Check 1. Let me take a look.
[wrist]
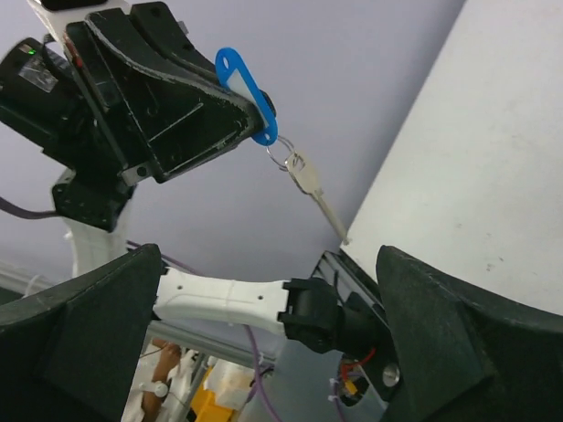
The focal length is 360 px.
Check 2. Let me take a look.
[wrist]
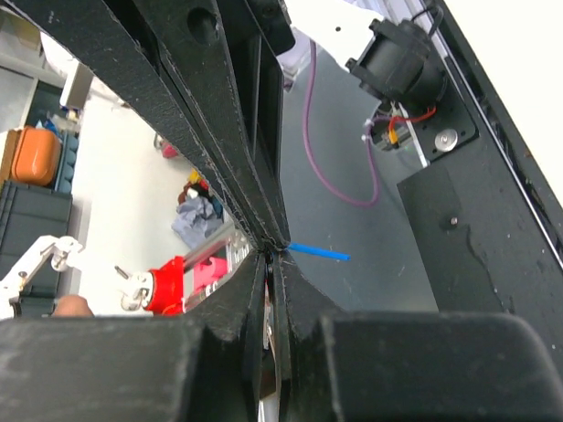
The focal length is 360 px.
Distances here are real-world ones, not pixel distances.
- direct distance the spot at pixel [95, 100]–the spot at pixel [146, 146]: 49.1 cm
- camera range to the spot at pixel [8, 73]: 245.4 cm
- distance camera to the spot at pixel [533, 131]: 39.5 cm
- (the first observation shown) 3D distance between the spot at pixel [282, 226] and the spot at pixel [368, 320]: 32.3 cm
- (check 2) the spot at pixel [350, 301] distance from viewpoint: 54.1 cm
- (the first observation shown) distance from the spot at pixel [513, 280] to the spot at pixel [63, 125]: 44.2 cm
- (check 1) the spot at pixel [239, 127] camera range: 17.0 cm
